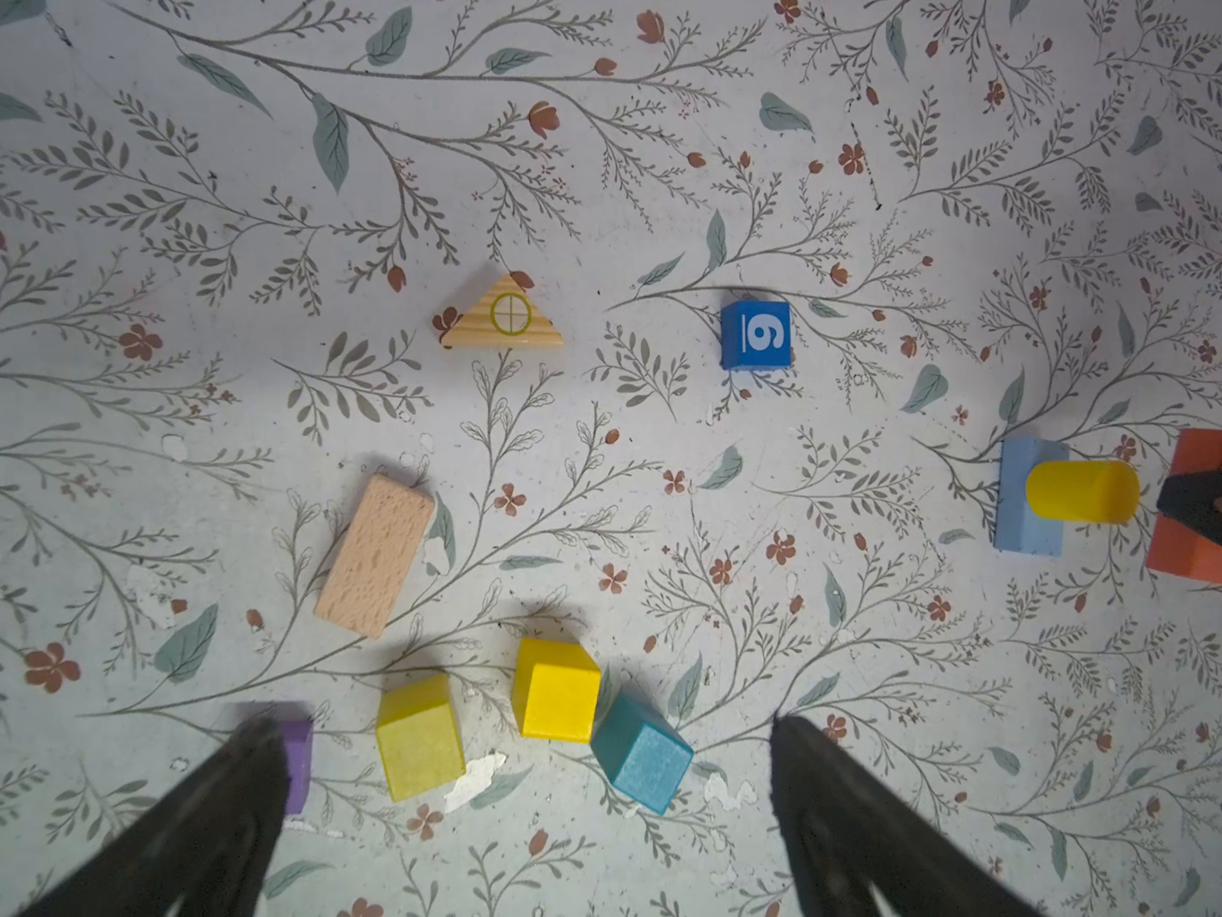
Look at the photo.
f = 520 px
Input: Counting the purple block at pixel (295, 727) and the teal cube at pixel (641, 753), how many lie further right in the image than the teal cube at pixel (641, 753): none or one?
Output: none
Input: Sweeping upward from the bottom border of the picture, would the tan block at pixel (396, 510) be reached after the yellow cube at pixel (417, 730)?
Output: yes
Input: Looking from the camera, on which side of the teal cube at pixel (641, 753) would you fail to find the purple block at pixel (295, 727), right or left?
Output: right
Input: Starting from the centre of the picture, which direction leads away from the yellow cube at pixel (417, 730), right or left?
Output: right
